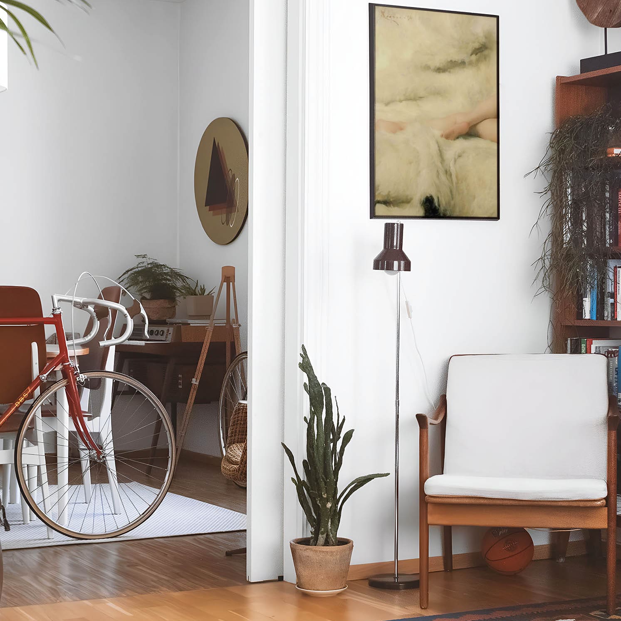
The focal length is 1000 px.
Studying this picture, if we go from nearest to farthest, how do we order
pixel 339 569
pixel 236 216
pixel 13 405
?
pixel 339 569, pixel 13 405, pixel 236 216

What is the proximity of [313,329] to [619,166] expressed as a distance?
1373mm

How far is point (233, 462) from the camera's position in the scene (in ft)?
13.1

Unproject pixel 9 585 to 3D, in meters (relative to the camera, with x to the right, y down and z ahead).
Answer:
(-1.05, 0.96, 3.51)

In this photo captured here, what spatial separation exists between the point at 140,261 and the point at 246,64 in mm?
1598

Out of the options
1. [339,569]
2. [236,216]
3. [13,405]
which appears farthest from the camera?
[236,216]

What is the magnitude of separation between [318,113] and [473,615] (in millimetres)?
1764

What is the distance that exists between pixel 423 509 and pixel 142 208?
4224mm

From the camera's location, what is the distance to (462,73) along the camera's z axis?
12.5ft

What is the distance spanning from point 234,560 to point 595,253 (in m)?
1.84

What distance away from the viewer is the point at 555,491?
123 inches

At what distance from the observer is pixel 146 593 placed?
3.40m

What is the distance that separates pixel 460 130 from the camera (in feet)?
12.5

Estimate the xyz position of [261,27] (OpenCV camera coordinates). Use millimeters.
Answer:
(-175, -1018, 3583)

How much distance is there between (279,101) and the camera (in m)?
3.62

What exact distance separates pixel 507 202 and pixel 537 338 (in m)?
0.56

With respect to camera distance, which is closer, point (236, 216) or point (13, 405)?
point (13, 405)

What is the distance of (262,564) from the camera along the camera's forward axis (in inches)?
142

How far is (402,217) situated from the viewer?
3.70 metres

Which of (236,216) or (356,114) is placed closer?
(356,114)

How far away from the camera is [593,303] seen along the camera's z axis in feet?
12.9

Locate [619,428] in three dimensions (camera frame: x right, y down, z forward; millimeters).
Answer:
(1219, 464, 3957)

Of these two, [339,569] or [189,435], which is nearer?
[339,569]
